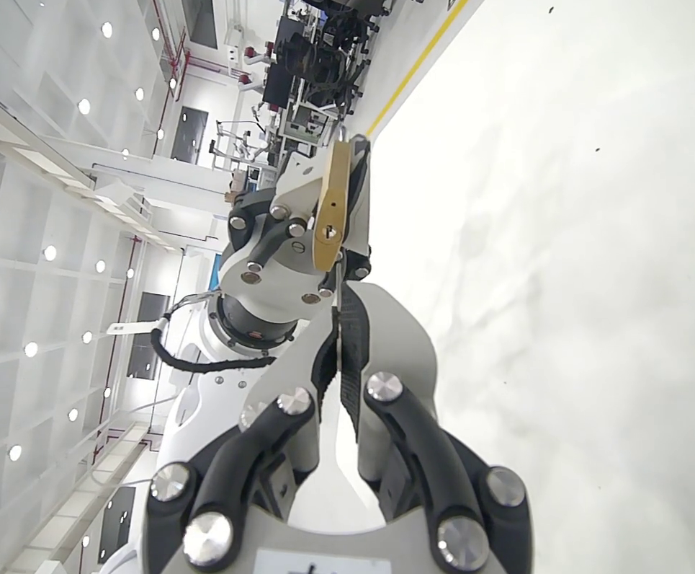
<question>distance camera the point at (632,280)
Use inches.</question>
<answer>roughly 7.2 in</answer>
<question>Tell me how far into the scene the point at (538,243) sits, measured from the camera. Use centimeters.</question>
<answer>roughly 24.8 cm</answer>
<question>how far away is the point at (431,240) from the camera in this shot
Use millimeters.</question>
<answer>roughly 392 mm</answer>
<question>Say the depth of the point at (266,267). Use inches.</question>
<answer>roughly 7.8 in</answer>
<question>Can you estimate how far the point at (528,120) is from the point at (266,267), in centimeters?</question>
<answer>roughly 23.2 cm</answer>
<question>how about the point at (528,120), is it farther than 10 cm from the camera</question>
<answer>yes</answer>
